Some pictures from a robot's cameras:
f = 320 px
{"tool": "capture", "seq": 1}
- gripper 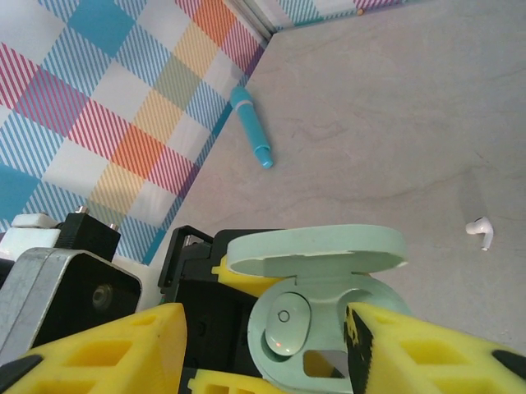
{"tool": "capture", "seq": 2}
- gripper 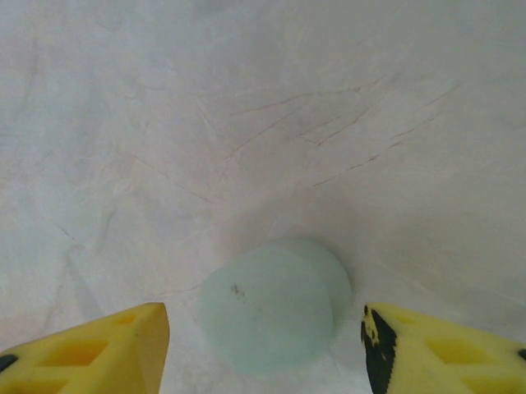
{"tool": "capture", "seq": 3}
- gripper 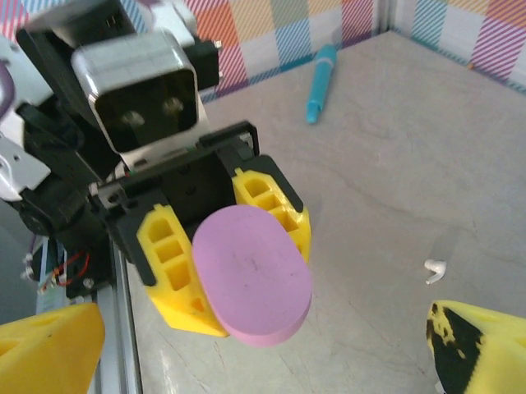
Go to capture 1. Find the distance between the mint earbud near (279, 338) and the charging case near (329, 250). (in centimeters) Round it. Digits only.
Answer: 4
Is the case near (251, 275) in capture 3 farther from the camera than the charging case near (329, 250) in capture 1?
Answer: yes
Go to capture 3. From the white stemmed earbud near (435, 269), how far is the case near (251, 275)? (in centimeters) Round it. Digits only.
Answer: 33
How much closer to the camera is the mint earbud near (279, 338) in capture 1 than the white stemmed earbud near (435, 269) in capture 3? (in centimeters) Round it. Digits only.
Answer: 26
